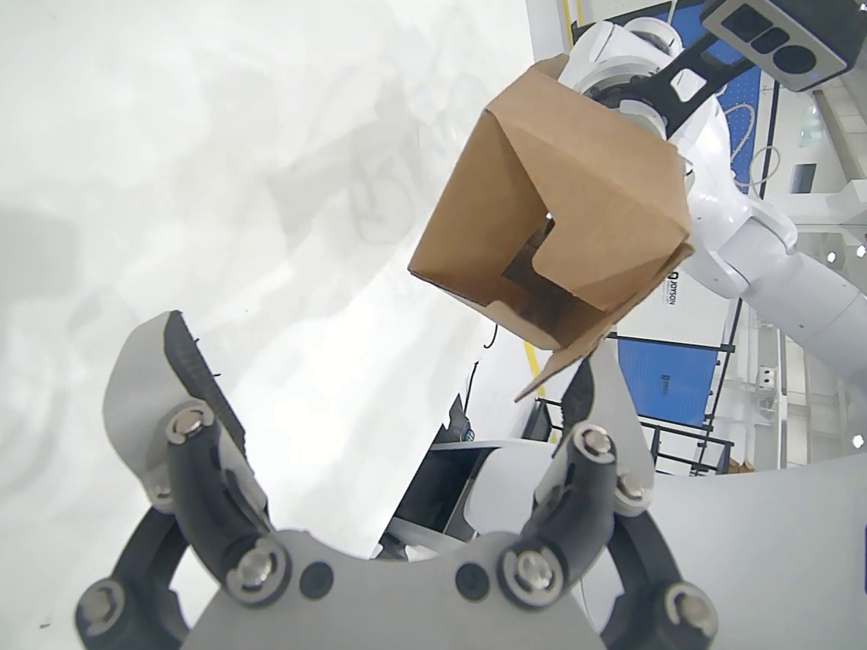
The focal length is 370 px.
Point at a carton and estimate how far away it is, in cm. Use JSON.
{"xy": [560, 219], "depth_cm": 12.7}
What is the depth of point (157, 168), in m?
0.181
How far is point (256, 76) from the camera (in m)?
0.216
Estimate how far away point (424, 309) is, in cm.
39.8
